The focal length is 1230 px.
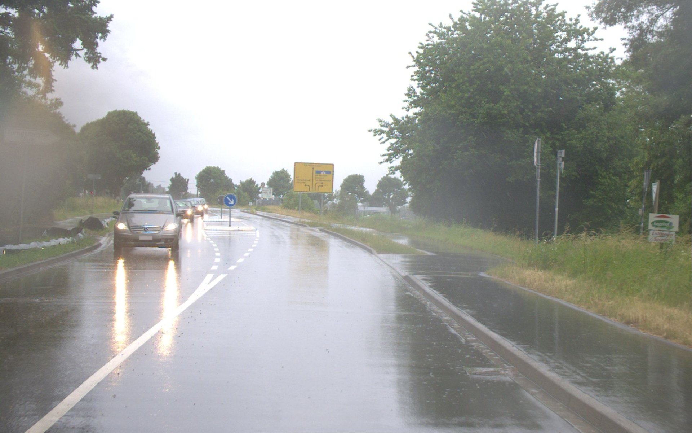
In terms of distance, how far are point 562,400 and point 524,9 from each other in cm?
5939

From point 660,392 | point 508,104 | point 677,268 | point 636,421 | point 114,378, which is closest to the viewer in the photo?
point 636,421

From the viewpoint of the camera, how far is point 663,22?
41601 millimetres

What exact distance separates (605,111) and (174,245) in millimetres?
36105

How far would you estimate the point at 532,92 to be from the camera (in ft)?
219

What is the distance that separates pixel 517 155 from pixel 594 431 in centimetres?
5642

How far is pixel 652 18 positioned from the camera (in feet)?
139

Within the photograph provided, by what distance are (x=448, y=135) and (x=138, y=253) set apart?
1320 inches

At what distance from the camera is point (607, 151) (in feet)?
216

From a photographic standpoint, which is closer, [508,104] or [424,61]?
[508,104]

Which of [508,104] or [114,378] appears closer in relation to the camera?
[114,378]

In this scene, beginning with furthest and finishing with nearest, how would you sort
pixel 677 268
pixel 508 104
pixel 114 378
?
pixel 508 104, pixel 677 268, pixel 114 378

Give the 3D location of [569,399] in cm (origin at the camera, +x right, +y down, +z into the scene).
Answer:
(179, 147, 976)

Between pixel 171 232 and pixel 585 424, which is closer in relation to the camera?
pixel 585 424

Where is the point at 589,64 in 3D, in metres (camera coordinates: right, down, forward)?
(13.26, -7.93, 66.68)

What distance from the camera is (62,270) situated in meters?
27.5

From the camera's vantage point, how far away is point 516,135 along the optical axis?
63563 millimetres

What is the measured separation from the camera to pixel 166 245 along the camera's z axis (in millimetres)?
34140

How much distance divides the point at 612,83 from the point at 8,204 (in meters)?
37.1

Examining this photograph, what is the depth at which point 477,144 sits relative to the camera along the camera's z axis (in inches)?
2521

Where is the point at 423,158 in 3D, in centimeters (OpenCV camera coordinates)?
(427, -281, 6585)

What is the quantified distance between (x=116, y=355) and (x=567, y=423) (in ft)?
15.3

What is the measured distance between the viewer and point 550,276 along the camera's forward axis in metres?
23.6
